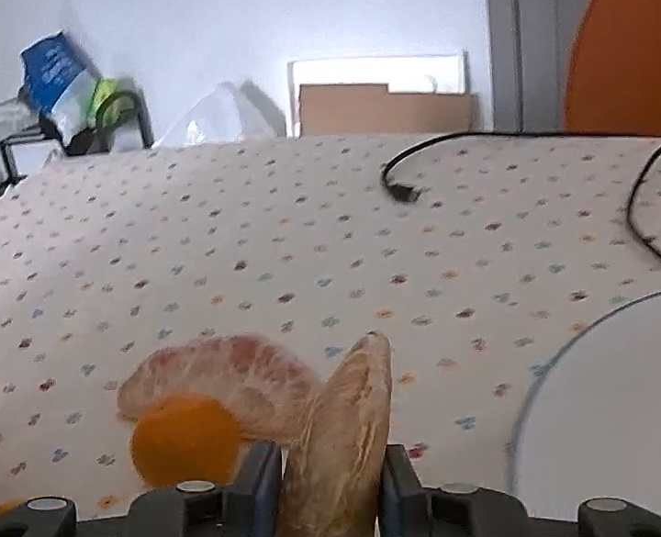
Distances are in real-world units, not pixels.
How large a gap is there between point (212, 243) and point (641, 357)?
0.26m

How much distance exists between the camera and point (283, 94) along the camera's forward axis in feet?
5.90

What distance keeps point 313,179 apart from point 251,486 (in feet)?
1.23

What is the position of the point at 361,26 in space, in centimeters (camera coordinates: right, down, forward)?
(7.7, -61.1, 165.2)

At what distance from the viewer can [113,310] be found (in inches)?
13.88

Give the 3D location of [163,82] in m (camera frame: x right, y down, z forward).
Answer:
(-0.475, -0.535, 1.873)

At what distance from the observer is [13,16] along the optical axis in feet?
6.17

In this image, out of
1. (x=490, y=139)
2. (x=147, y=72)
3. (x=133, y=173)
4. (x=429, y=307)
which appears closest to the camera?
(x=429, y=307)

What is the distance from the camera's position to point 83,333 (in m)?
0.34

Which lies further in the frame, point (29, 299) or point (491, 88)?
point (491, 88)

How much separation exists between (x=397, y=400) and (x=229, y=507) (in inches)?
6.64

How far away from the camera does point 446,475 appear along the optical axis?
224 millimetres

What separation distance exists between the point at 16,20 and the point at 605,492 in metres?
2.18

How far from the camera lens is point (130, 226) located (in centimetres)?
45.1

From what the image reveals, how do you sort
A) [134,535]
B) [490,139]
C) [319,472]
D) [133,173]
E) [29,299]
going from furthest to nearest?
1. [133,173]
2. [490,139]
3. [29,299]
4. [319,472]
5. [134,535]

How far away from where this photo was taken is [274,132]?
1.84 m

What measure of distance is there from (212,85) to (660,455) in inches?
70.35

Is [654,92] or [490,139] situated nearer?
[490,139]

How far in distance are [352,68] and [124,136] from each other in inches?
27.25

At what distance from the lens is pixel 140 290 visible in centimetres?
36.6

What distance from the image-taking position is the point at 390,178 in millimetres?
452

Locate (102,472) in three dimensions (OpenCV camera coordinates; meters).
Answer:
(-0.088, 0.078, 0.246)

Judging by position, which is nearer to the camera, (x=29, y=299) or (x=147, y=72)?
(x=29, y=299)
